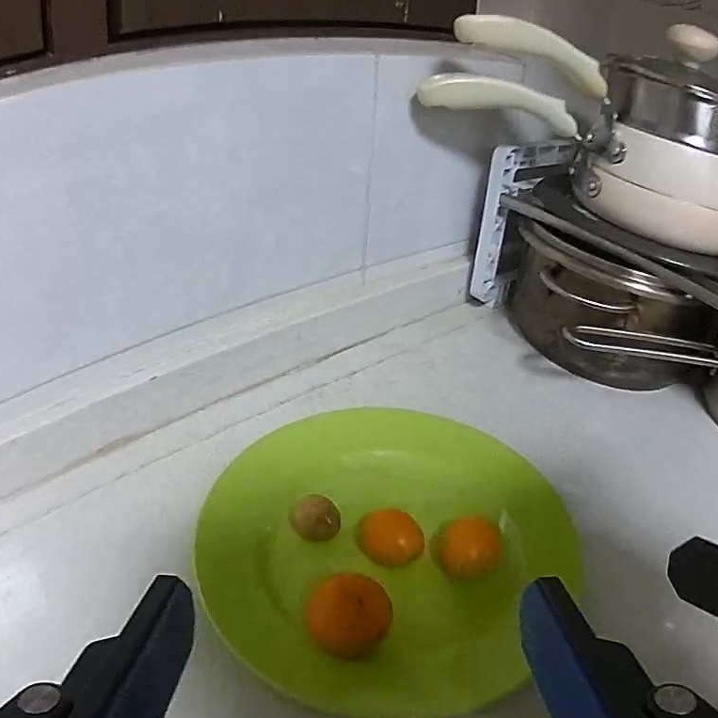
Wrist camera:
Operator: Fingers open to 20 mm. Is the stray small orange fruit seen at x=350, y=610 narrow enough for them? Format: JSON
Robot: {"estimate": false}
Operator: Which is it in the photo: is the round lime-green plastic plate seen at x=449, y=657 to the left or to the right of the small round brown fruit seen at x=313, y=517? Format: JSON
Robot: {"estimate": "right"}
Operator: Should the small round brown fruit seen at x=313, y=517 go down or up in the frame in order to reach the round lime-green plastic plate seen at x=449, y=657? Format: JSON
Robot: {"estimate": "down"}
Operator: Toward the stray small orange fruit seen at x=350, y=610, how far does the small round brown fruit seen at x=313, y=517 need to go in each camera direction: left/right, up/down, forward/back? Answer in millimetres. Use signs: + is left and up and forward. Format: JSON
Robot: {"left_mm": -21, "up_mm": -36, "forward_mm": -60}
